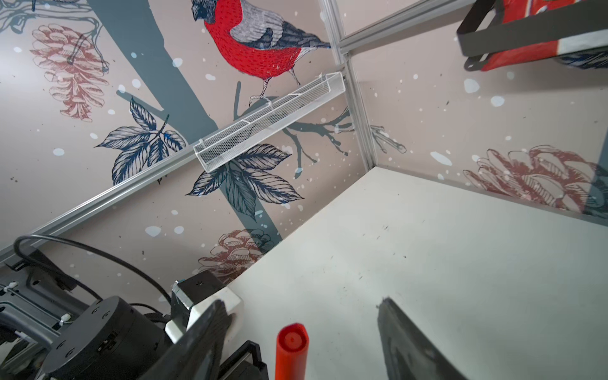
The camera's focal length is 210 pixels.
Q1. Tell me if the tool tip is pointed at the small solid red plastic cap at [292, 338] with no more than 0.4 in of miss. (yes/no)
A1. no

